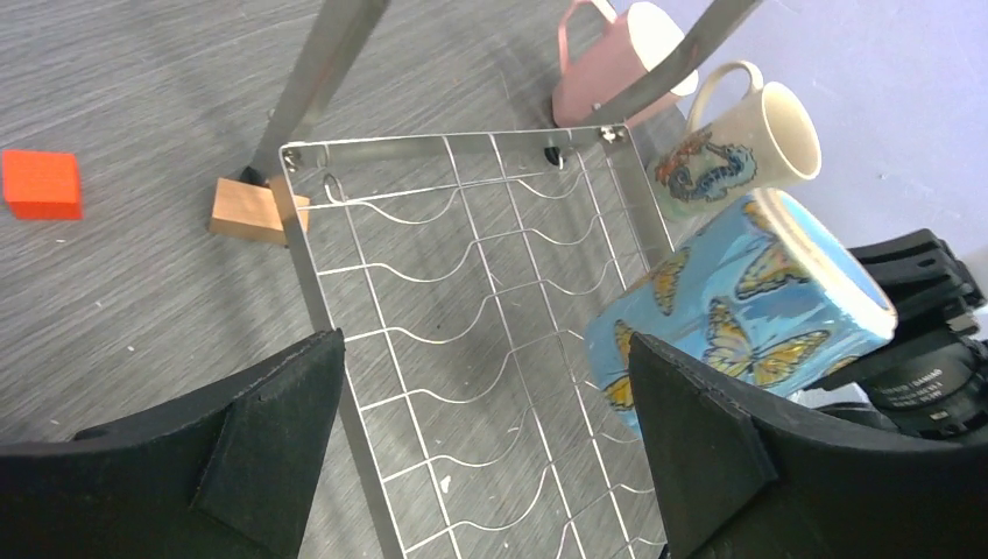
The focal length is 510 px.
Input: Tell me, which is closer to the gripper's fingertips: the red toy block near (x=42, y=185) or the blue butterfly mug near (x=763, y=299)?
Output: the blue butterfly mug
Input: Determine whether the gripper fingers lie to the left or right of the cup near (x=753, y=150) in image coordinates.
Output: left
Input: Moving 20 in along the pointing direction, do the gripper's fingertips overshoot the cup near (x=753, y=150)? Return a boolean.
Output: true
Input: Regarding the picture, is the blue butterfly mug near (x=763, y=299) down or up from the cup near (x=753, y=150)?
Output: down
